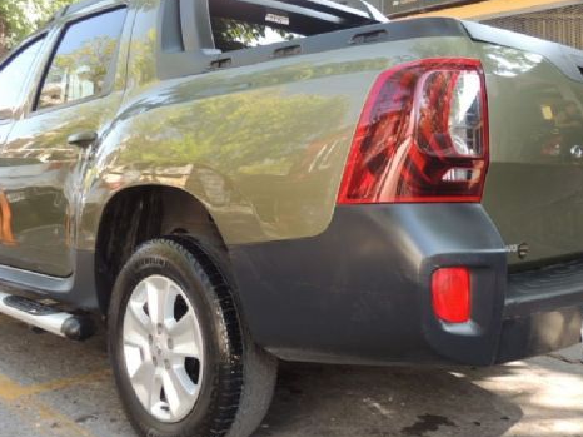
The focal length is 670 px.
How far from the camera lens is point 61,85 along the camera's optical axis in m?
3.42

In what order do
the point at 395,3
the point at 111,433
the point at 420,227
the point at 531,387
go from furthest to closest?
the point at 395,3
the point at 531,387
the point at 111,433
the point at 420,227

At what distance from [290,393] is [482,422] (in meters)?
0.88

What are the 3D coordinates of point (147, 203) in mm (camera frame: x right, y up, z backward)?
(-625, 65, -2903)

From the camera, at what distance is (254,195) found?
2.19 m

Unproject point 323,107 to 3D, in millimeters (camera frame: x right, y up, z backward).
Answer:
(98, 344, -2073)

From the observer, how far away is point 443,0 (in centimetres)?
1000

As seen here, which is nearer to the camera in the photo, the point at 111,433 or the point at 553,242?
the point at 553,242

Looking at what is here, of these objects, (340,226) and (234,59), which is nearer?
(340,226)

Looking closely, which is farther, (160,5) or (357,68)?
(160,5)

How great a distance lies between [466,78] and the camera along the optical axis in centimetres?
199

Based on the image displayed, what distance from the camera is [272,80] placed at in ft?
7.41

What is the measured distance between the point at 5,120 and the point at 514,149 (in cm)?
285

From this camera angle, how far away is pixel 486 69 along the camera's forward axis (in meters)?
2.05

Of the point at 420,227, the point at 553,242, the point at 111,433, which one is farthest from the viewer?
the point at 111,433

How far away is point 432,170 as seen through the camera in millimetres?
1935

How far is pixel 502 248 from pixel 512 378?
5.93 ft

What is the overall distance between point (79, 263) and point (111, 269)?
0.47ft

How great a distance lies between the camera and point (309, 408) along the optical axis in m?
3.05

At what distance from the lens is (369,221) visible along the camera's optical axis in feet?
6.38

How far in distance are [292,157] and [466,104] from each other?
1.79ft

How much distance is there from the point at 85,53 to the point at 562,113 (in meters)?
2.26

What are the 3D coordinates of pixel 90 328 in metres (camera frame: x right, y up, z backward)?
(-0.87, -0.48, -2.92)
